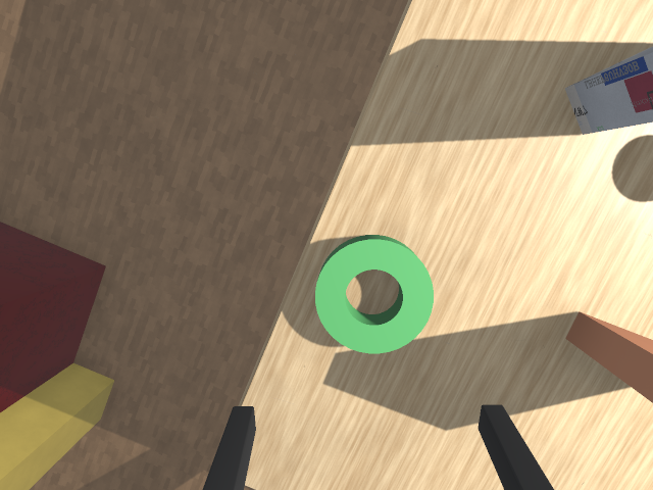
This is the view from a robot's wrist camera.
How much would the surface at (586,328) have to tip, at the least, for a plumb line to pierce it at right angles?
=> 90 degrees.
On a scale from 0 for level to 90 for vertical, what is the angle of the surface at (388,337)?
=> 0 degrees.
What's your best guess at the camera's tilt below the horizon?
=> 80 degrees.
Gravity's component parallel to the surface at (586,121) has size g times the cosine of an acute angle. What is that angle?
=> 0 degrees.
